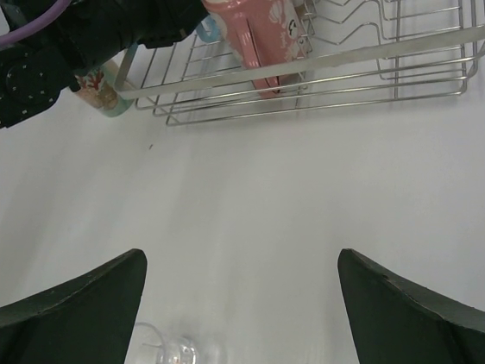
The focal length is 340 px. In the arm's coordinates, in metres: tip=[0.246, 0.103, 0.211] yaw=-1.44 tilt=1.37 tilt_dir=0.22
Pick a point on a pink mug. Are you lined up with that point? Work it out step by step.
Pink mug: pixel (261, 29)
Going straight down, the gripper lands at: (329, 323)
Gap right in the image ≈ -0.018 m
Gap up in the image ≈ 0.285 m
Image right, in the arm's axes = (cos(yaw), sin(yaw)) = (cos(-1.44), sin(-1.44)) = (0.130, -0.991)
Image up, in the arm's axes = (-sin(yaw), cos(yaw)) = (0.991, 0.130)
Move = gap right × image right + gap up × image up = -0.018 × (0.130, -0.991) + 0.285 × (0.991, 0.130) = (0.280, 0.055) m
Target = tip + move = (0.246, 0.103) + (0.280, 0.055) = (0.526, 0.158) m
Distance to move = √(0.280² + 0.055²) = 0.285 m
Lined up (within 0.02 m)? 0.285 ≥ 0.02, so no
